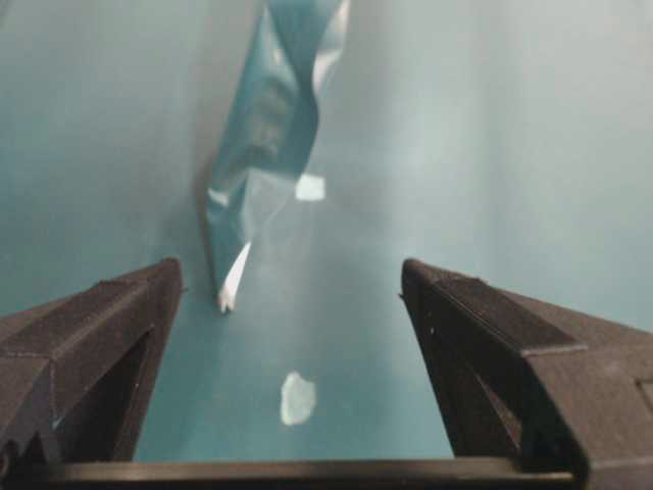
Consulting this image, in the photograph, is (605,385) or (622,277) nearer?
(605,385)

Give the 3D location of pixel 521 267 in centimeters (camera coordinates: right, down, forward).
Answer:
(8.4, 1.1, 26.2)

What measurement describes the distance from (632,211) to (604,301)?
53mm

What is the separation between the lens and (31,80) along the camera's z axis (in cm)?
26.8

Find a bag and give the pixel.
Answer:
(259, 132)

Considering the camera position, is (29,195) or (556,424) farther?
(29,195)

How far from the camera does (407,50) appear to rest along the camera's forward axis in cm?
31.4

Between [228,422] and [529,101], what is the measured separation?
205 mm

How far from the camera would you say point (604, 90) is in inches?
12.66

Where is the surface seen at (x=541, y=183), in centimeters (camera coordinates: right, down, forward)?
(10.1, -2.6, 28.8)

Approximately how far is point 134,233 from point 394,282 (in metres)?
0.101

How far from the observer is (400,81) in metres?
0.305

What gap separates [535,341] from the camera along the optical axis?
0.092 meters

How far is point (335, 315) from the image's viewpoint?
0.244 metres

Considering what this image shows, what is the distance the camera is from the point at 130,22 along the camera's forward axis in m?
0.288

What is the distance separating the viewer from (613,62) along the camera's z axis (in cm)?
32.7

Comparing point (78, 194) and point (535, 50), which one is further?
point (535, 50)
